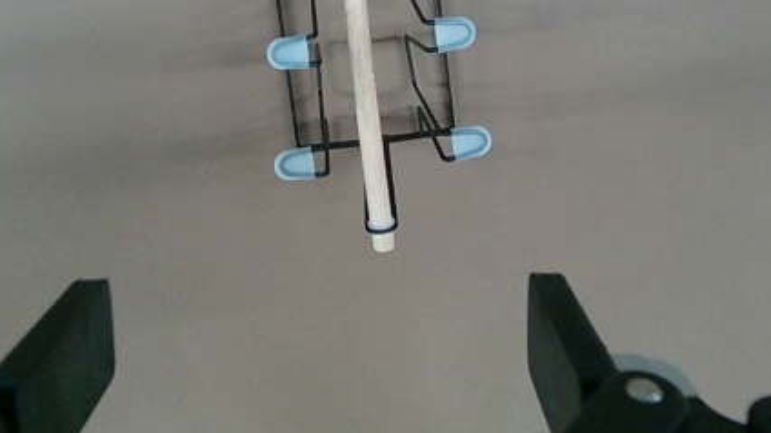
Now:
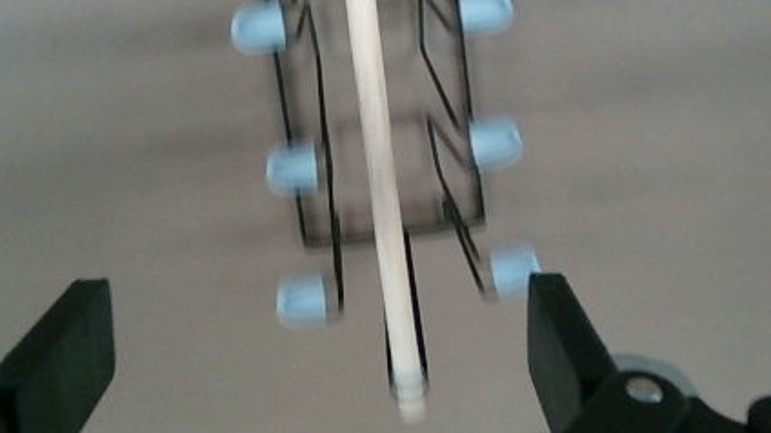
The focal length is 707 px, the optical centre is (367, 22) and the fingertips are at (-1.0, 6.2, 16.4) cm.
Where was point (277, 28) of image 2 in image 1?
out of view
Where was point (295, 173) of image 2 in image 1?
[290, 54]
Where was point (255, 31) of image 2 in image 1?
out of view
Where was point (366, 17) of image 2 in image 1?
out of view
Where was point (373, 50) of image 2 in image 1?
out of view
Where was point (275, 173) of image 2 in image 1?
[274, 54]
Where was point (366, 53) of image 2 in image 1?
out of view
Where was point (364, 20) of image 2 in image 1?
out of view
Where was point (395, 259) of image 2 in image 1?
[372, 131]
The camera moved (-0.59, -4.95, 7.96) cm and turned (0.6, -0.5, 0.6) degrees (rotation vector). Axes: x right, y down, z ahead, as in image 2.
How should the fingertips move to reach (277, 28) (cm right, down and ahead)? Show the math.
Match in image 1: out of view, so can't triangulate
Estimated depth ≈ 34.8 cm
Right of the camera = (x - centre x) · depth / focal length = (277 - 367) · 34.8 / 707 = -4.4 cm
Down from the camera = (y - centre y) · depth / focal length = (28 - 22) · 34.8 / 707 = 0.3 cm
Offset = (right, down, depth) - fingertips = (-4.4, 0.3, 34.8) - (-1.0, 6.2, 16.4) = (-3.4, -5.9, 18.4) cm
Would closing now pinch that exact spot? no
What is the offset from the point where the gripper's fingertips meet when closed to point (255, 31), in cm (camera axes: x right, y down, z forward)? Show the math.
Match in image 1: out of view, so can't triangulate
Estimated depth ≈ 34.5 cm
Right of the camera = (x - centre x) · depth / focal length = (255 - 367) · 34.5 / 707 = -5.5 cm
Down from the camera = (y - centre y) · depth / focal length = (31 - 22) · 34.5 / 707 = 0.4 cm
Offset = (right, down, depth) - fingertips = (-5.5, 0.4, 34.5) - (-1.0, 6.2, 16.4) = (-4.5, -5.8, 18.1) cm
Would closing now pinch that exact spot? no
